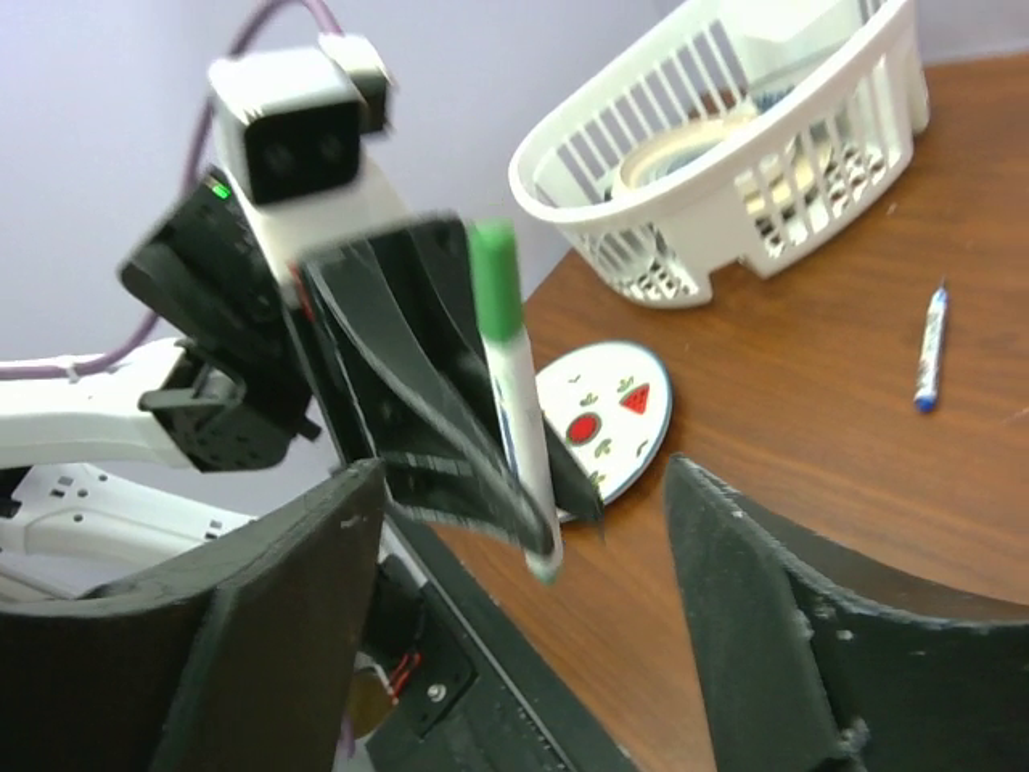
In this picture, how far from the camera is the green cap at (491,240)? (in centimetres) 15.4
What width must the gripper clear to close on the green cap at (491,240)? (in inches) 0.5
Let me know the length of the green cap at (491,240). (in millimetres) 31
